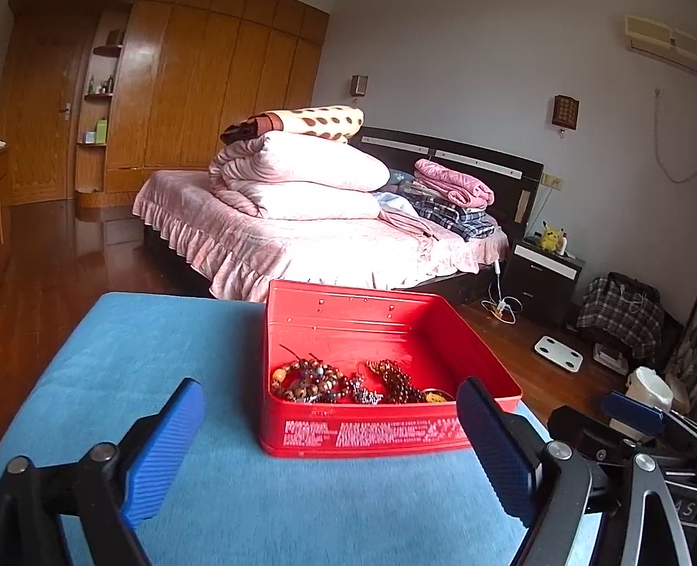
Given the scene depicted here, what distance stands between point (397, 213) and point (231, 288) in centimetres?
91.4

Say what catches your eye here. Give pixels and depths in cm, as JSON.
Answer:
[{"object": "wooden floor", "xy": [68, 240], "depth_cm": 183.0}]

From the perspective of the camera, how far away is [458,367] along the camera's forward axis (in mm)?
424

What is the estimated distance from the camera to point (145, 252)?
76.92 inches

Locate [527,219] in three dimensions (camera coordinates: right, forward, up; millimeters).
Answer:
(1353, 2298, 476)

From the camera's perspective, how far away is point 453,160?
8.742 ft

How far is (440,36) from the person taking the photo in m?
2.51

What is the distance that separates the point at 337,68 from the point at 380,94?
0.78m

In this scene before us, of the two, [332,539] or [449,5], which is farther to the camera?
[449,5]

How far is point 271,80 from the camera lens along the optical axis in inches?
129.83

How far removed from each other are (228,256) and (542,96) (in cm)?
252.5

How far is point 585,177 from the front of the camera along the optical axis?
197.0 centimetres

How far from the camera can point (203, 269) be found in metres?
1.26

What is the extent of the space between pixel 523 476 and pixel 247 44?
3.99m

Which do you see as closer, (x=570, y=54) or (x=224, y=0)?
(x=570, y=54)

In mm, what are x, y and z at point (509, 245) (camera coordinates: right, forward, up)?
(1167, 2280, 273)

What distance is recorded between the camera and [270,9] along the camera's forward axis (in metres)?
2.83

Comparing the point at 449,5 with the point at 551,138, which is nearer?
the point at 551,138
